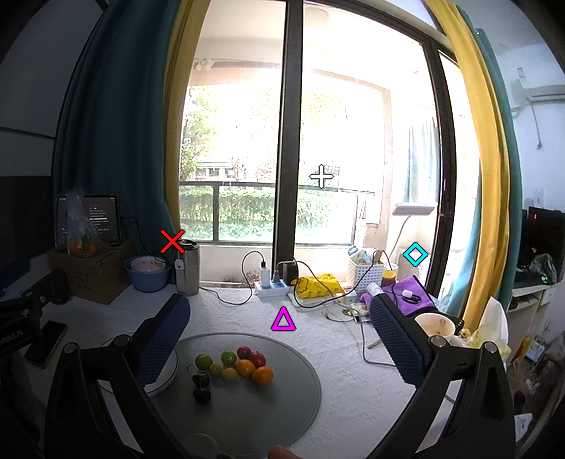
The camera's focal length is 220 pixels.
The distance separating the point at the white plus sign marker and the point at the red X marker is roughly 1.82 metres.
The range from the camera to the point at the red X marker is 0.60 metres.
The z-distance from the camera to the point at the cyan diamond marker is 1.98 metres.
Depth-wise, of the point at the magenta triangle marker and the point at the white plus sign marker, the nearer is the point at the magenta triangle marker.
